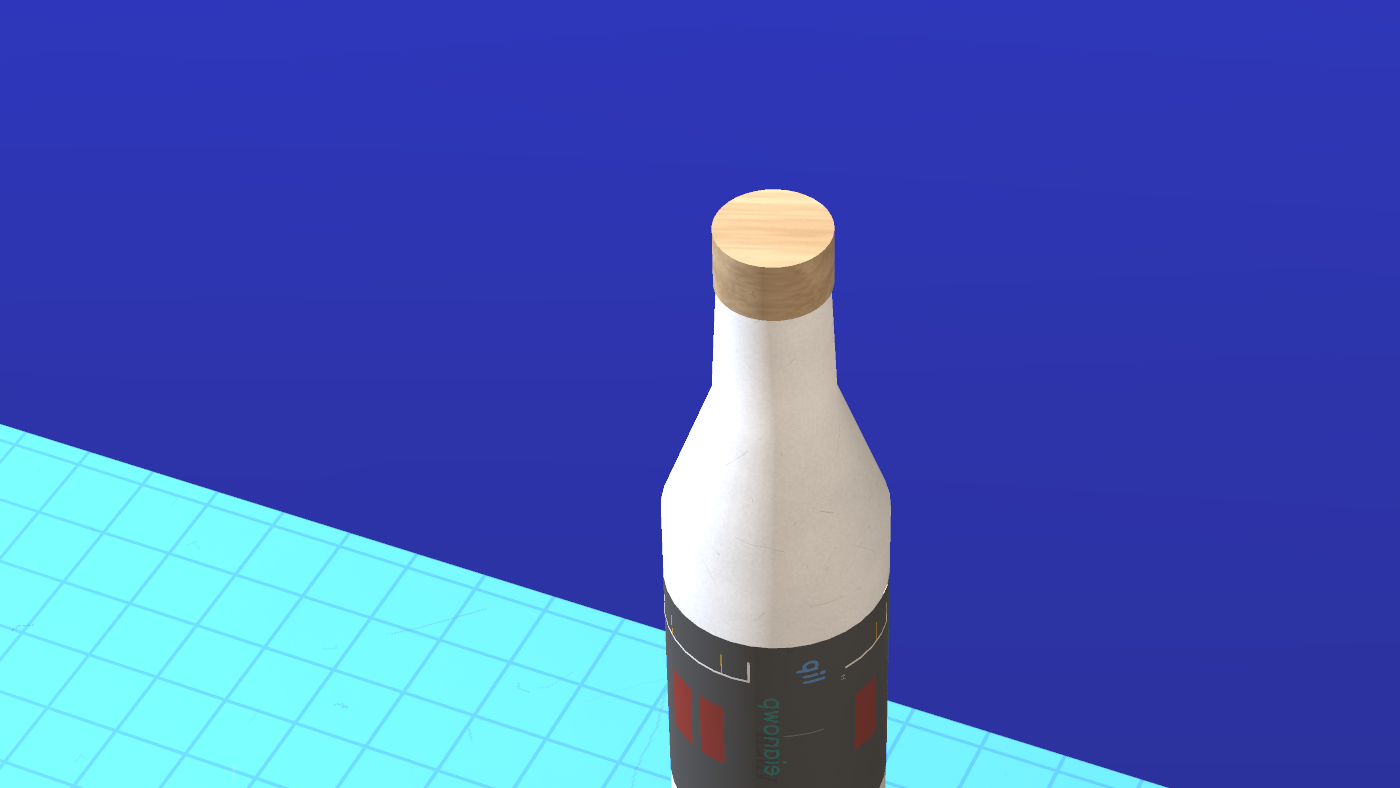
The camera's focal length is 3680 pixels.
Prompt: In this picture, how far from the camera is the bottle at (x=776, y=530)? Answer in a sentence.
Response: It's roughly 0.93 metres from the lens.

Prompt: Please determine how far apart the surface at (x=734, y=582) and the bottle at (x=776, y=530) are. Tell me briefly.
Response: approx 0.02 metres

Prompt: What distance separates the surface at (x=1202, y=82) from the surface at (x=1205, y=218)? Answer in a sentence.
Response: They're about 0.06 metres apart.

